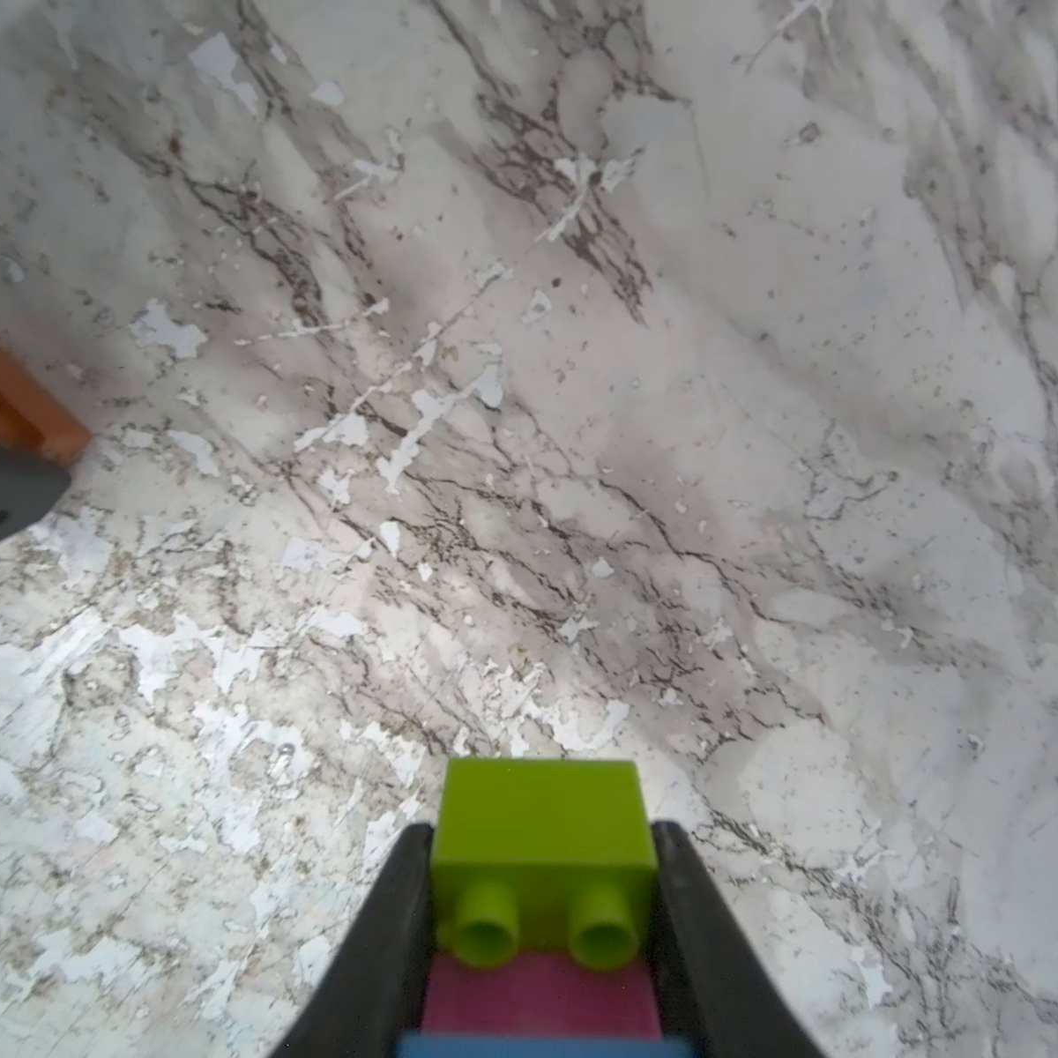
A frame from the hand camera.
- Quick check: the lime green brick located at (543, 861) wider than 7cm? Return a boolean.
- false
